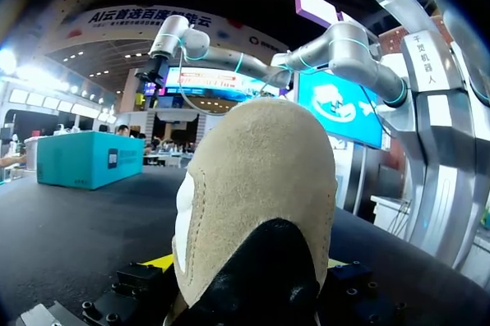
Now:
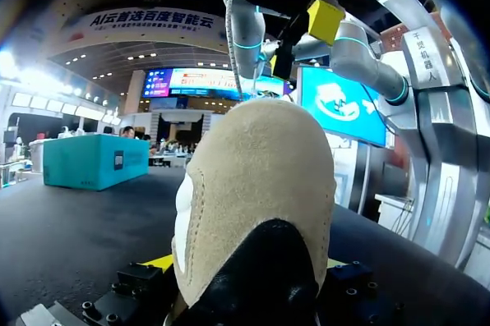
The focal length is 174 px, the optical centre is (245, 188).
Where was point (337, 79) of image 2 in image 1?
[335, 80]
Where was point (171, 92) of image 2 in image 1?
[167, 91]
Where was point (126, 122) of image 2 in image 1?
[121, 121]
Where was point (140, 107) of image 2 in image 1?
[135, 105]
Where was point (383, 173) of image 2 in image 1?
[379, 175]
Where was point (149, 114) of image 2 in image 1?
[144, 113]
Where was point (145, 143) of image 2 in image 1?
[139, 142]
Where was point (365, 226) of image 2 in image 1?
[363, 226]
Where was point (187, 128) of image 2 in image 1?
[182, 127]
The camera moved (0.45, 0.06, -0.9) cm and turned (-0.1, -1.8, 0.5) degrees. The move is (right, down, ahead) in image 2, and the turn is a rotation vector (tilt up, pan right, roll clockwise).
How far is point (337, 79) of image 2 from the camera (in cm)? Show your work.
Match in image 1: (335, 80)
Lens distortion: too large to triangulate
Estimated depth: about 132.7 cm
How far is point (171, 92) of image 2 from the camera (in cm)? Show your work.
Match in image 1: (167, 91)
Lens distortion: too large to triangulate
Estimated depth: about 571.9 cm
